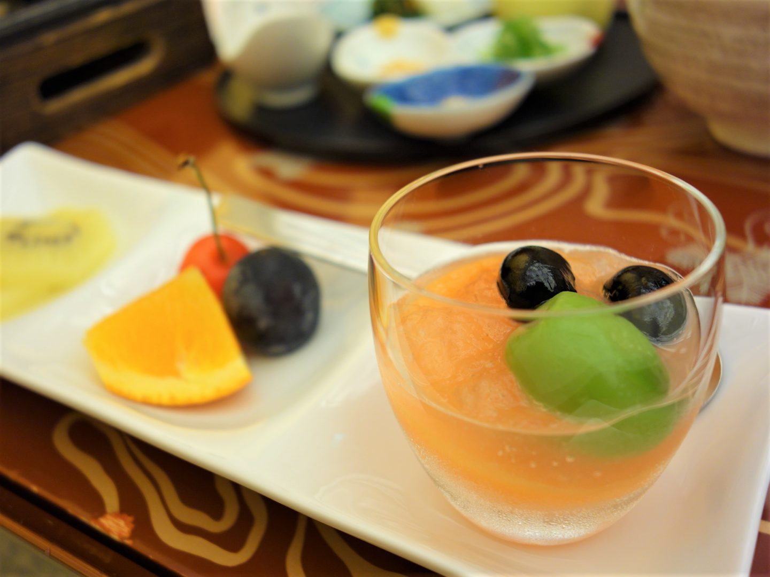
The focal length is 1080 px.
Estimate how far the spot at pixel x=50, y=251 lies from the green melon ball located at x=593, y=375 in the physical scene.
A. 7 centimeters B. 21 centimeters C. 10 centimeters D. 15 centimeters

B

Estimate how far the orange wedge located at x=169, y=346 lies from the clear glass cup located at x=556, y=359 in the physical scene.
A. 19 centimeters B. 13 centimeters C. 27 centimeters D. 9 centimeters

B

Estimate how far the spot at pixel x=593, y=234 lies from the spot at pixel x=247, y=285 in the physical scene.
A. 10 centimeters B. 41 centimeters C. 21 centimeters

A

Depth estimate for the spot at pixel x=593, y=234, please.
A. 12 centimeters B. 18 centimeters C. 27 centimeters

C

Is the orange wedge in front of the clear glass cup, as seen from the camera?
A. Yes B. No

B

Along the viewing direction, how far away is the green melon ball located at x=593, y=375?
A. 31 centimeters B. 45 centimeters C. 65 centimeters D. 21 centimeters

D

